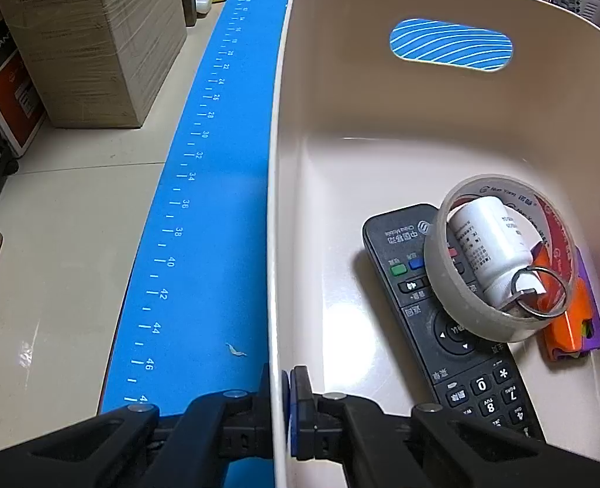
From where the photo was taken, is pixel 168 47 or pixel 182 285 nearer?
pixel 182 285

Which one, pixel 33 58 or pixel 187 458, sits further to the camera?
pixel 33 58

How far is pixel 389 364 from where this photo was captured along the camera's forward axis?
0.208 metres

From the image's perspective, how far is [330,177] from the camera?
10.56 inches

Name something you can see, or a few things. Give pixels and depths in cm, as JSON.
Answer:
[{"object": "beige tub", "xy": [403, 134], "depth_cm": 28.5}, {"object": "remote", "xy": [403, 251], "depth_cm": 21.5}]

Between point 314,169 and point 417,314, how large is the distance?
0.377 feet

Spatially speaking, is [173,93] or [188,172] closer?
[188,172]

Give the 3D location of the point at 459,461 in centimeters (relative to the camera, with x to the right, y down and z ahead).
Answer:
(2.7, 3.6, 6.3)

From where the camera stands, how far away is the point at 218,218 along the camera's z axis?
255mm

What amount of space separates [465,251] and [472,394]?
73mm

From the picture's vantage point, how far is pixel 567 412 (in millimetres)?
193

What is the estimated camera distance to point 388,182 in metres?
0.270

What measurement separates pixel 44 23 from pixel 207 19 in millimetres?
599

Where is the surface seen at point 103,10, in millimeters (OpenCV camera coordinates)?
(-347, -426, 649)

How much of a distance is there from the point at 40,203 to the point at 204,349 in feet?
2.608

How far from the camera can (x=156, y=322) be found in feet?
0.722

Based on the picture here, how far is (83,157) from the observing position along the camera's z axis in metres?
0.880

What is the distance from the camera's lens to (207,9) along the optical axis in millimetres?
1171
